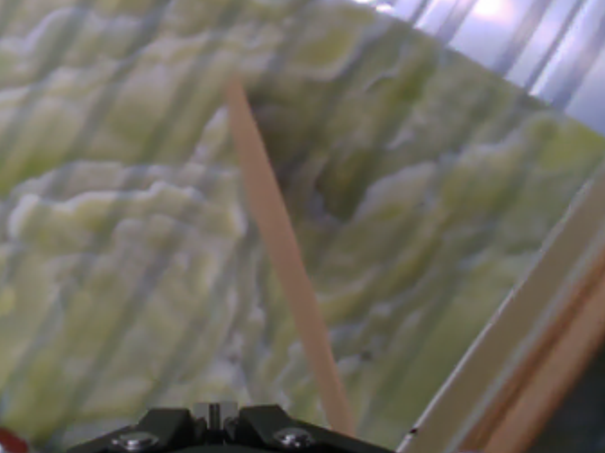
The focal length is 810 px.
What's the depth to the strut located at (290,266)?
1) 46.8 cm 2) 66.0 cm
1
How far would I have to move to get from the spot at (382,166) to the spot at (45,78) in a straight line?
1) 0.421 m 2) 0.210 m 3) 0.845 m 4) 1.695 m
2
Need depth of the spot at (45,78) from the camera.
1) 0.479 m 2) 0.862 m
1
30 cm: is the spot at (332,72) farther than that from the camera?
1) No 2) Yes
2
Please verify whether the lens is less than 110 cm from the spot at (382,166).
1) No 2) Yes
2
